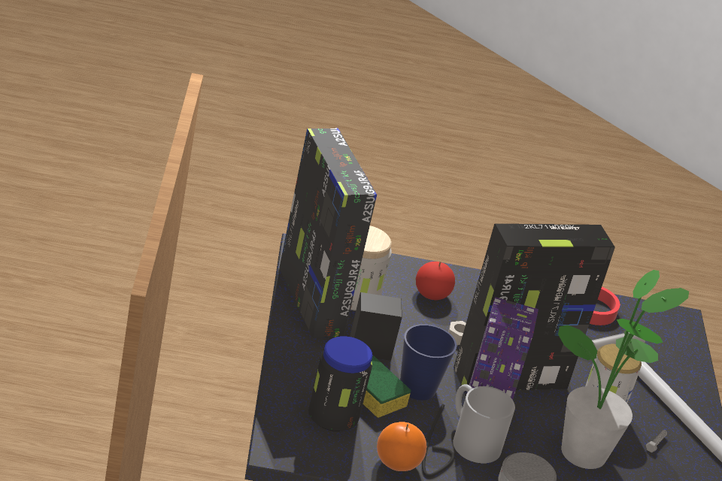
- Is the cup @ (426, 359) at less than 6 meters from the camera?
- yep
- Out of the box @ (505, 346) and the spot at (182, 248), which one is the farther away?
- the spot at (182, 248)
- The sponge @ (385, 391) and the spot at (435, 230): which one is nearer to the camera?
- the sponge @ (385, 391)
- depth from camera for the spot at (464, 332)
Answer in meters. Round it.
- around 2.7 meters
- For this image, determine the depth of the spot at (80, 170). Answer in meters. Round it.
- around 4.7 meters
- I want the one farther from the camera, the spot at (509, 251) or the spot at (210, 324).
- the spot at (210, 324)
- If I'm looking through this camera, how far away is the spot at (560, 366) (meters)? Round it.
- around 2.7 meters
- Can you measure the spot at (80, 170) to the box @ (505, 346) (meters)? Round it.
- around 2.4 meters
